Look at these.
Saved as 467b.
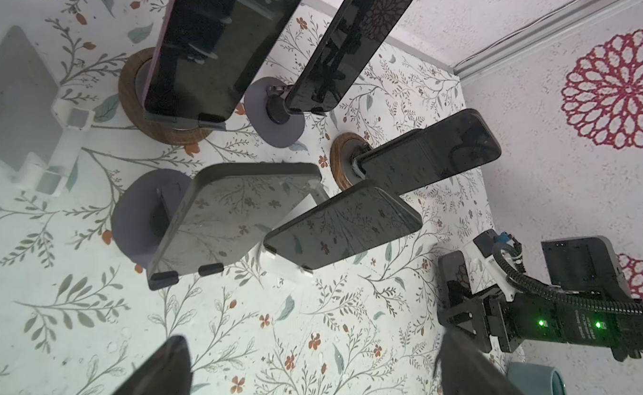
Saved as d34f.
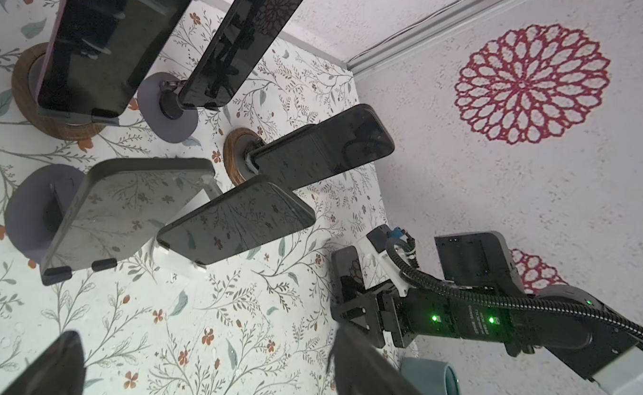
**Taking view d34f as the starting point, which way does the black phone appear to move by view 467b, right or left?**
Right.

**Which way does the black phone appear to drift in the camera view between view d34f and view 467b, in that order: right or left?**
Right.

